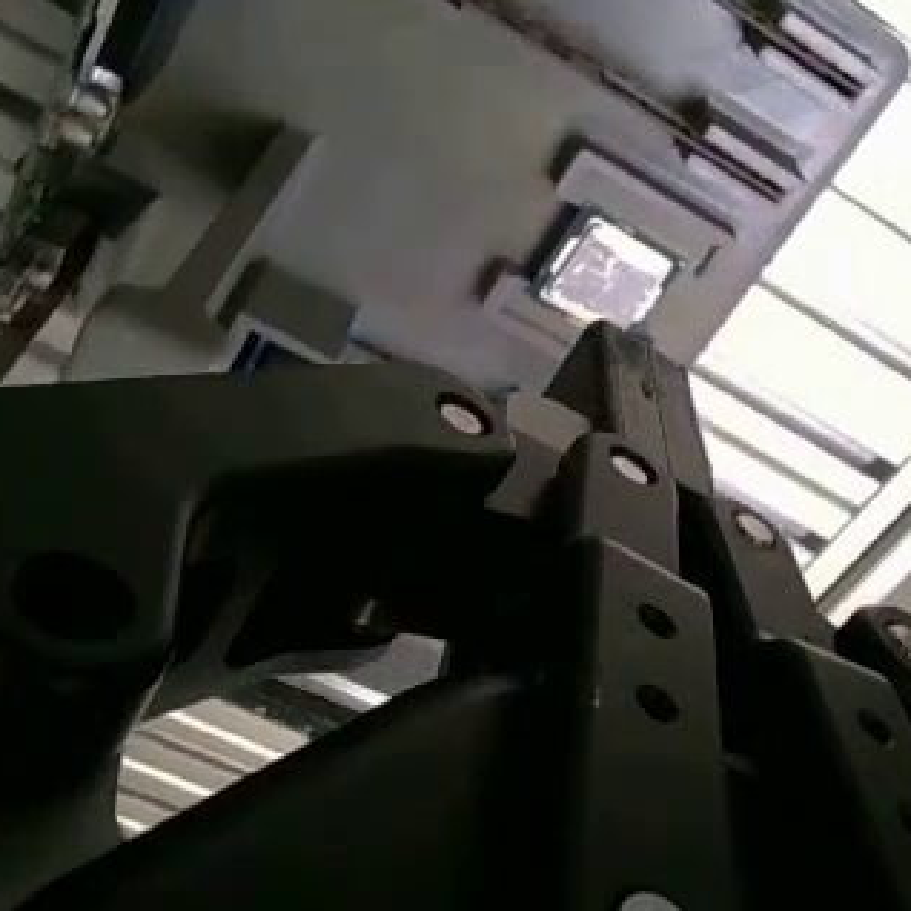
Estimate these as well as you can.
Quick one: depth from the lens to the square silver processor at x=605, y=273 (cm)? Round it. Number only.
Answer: 35
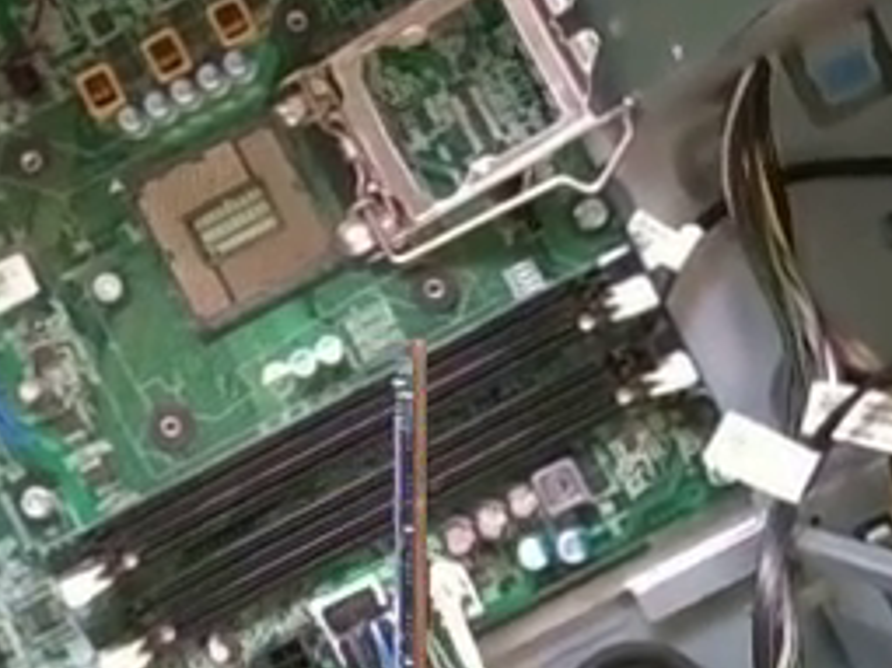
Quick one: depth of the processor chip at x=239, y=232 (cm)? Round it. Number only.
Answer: 35
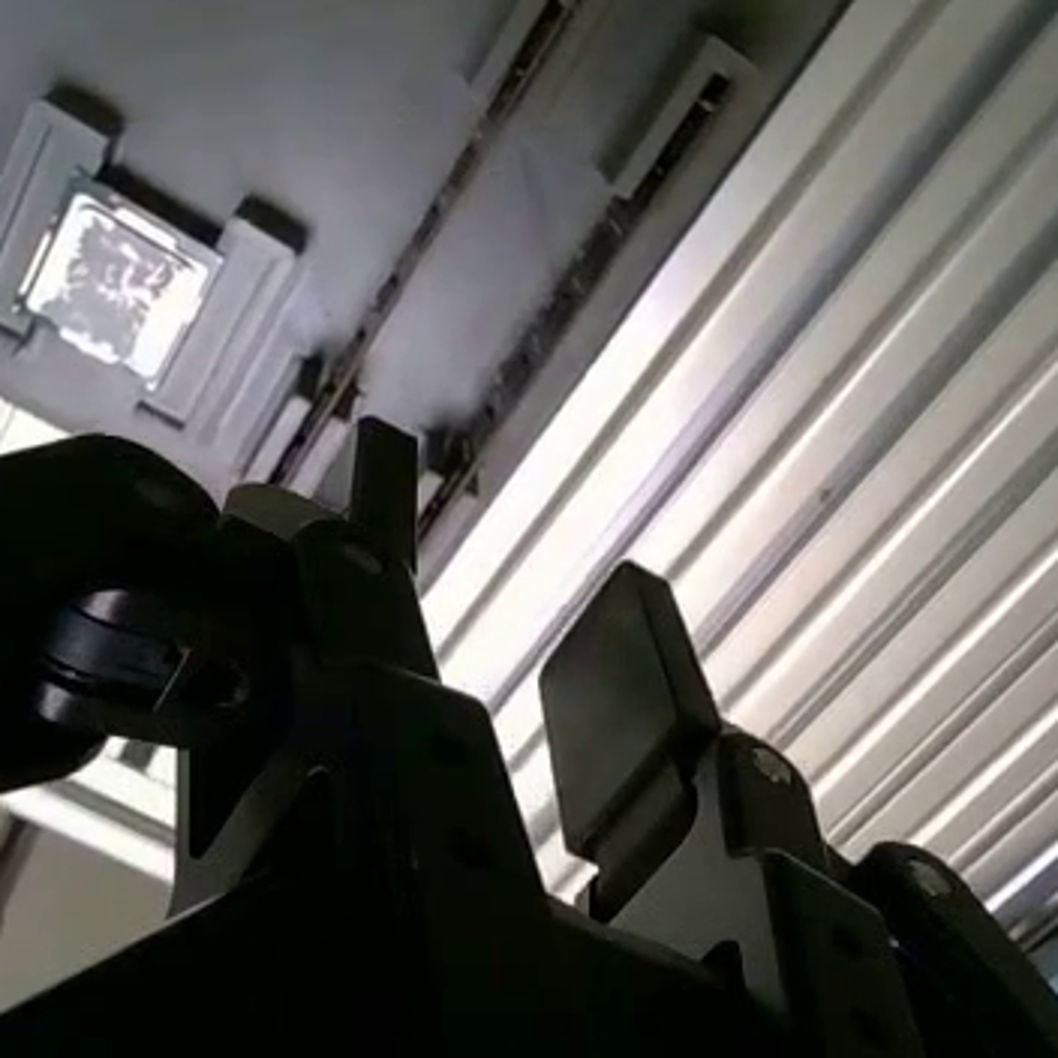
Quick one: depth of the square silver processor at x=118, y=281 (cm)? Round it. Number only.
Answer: 27
